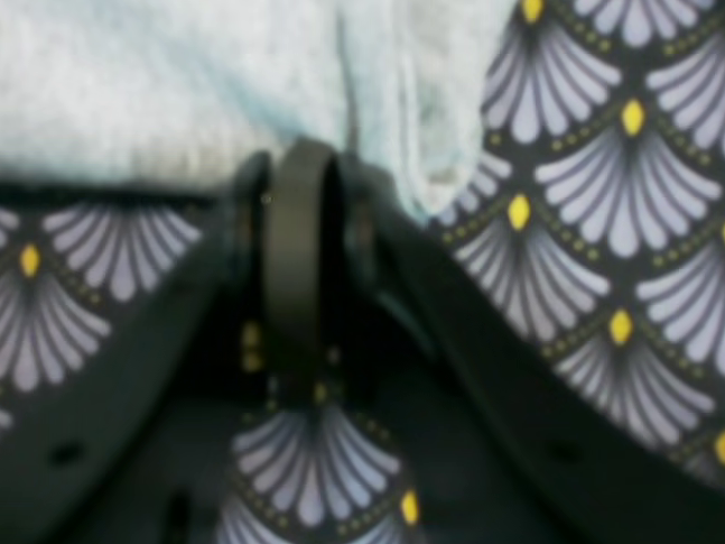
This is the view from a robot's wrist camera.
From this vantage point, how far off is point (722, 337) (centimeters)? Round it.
12 centimeters.
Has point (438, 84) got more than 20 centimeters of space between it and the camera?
no
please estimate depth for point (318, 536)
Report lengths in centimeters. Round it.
12 centimeters.
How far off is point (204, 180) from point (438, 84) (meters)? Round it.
About 0.05 meters, straight-line.
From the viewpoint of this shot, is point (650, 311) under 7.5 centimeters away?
no
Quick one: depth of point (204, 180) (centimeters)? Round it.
About 11 centimeters.
